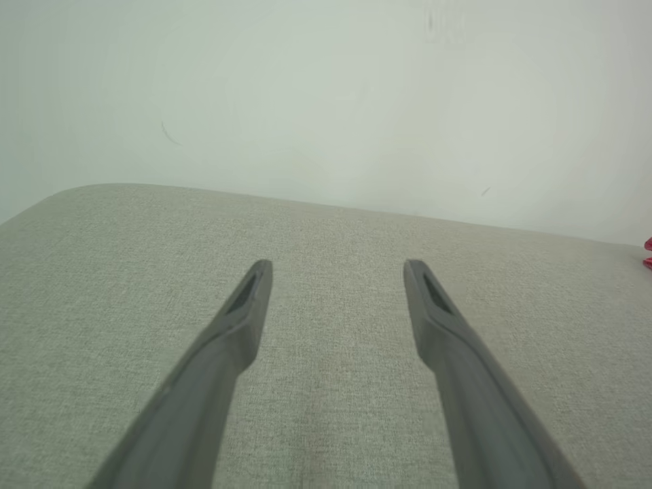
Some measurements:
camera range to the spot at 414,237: 15in
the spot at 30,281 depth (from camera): 10in
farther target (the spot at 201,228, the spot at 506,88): The spot at 506,88
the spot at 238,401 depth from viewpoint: 8in
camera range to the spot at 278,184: 23in
